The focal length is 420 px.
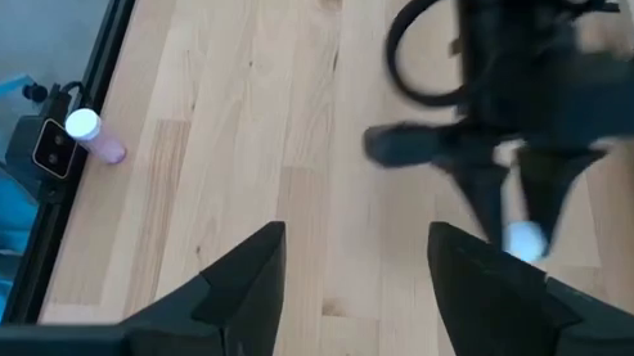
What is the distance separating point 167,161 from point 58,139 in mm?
93

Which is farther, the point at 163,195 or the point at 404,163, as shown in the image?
the point at 163,195

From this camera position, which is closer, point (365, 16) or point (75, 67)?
point (365, 16)

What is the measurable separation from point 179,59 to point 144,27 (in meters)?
0.06

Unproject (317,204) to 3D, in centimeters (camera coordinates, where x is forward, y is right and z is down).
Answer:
(37.6, 0.0, 2.4)

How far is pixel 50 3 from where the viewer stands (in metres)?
1.59

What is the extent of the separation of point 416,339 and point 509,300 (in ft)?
0.95

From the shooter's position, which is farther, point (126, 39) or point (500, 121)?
point (126, 39)

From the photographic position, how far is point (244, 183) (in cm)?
38.4

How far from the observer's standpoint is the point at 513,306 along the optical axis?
0.229ft

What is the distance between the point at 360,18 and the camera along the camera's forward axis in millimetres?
454

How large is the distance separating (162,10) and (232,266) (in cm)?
46.0

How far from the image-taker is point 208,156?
1.292 feet

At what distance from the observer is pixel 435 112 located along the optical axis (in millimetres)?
410

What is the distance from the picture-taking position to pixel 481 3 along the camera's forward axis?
233 mm

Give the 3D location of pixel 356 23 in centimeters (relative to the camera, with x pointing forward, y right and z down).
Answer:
(45.1, 4.3, -16.9)

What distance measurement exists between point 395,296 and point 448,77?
0.746ft

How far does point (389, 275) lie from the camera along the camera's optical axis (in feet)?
1.16

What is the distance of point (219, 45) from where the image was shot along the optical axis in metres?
0.44

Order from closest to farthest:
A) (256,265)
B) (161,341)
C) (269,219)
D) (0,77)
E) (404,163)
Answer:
(161,341), (256,265), (404,163), (269,219), (0,77)

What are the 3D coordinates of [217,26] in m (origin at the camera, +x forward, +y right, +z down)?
(0.452, -0.109, -0.167)

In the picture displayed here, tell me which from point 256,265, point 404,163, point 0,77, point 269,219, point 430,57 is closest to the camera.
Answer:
point 256,265

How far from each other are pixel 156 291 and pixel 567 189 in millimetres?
317
